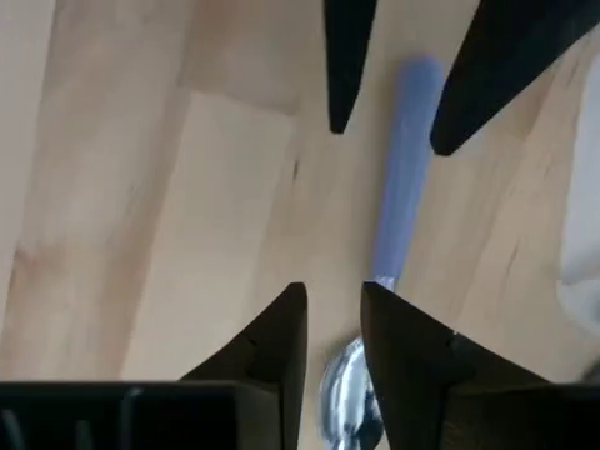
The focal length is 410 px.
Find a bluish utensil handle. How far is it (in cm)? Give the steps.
Pixel: (421, 79)
Edge pixels: (386, 169), (425, 175)
Span in the image = sqrt((425 - 386)**2 + (175 - 169)**2) = 39 px
Real span ~ 1.6 cm
Distance = focal length * real span / span in the image = 410 * 1.6 / 39 = 16.8 cm
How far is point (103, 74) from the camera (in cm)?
14.5
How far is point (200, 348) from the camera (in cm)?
16.8
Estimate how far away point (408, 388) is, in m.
0.08
